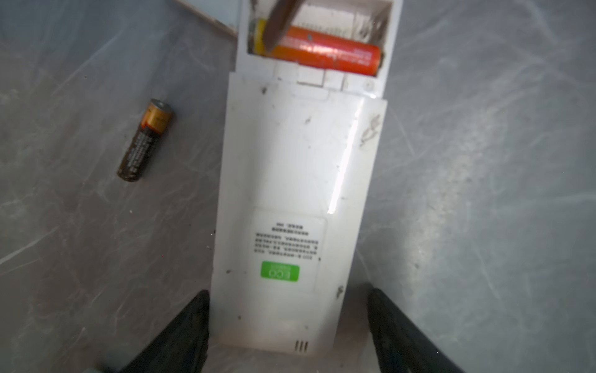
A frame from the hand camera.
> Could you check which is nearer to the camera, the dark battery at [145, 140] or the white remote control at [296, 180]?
the white remote control
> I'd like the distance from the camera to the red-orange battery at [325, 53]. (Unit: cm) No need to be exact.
7 cm
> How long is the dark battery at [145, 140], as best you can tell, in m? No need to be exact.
0.05 m
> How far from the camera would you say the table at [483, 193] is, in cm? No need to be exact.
8 cm
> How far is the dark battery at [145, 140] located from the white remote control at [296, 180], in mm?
82 mm
